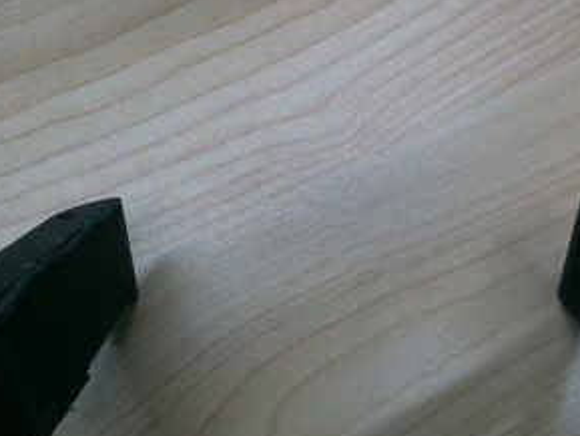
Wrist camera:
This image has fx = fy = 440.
(1) Is it the case that the surface at (243, 282) lies farther from the camera than the surface at (85, 59)?
a. Yes b. No
Solution: b.
(2) Given the surface at (462, 27) and the surface at (548, 346), return the one farther from the camera.
a. the surface at (548, 346) b. the surface at (462, 27)
Solution: b.
(3) what's the real distance the surface at (201, 264) to the surface at (243, 282)
Give it in cm.
Solution: 1.1 cm
